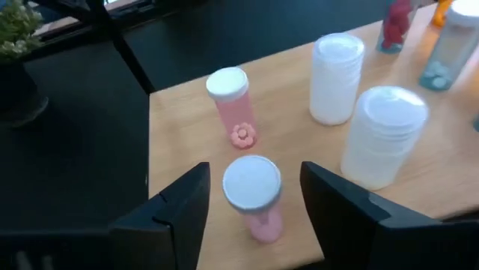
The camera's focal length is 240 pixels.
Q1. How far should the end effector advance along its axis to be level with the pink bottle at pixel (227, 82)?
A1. 5.4 centimetres

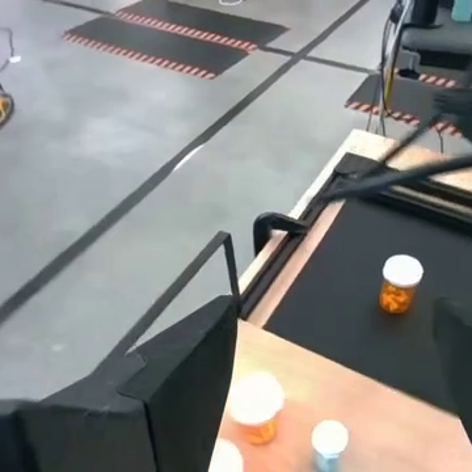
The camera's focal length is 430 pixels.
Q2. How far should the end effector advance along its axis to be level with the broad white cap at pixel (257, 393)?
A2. 19.5 centimetres

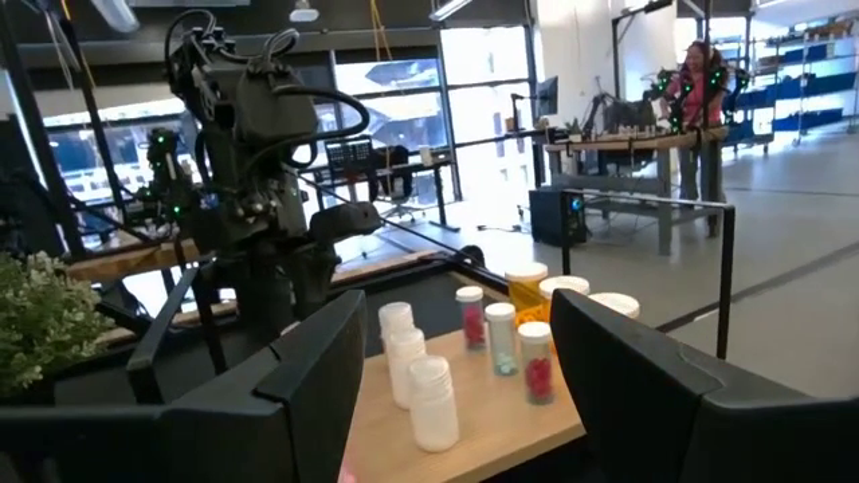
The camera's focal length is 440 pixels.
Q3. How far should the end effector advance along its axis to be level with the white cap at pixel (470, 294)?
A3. 31.0 centimetres

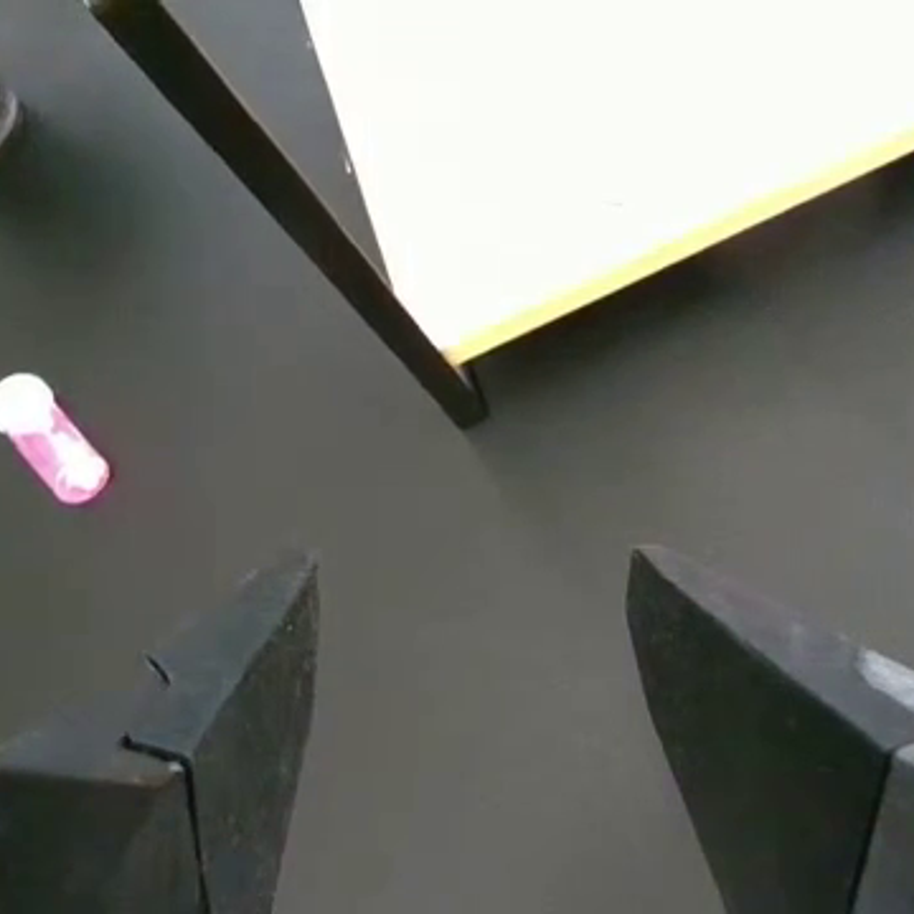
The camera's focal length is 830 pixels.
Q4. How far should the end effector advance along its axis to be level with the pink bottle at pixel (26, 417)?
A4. 22.5 centimetres

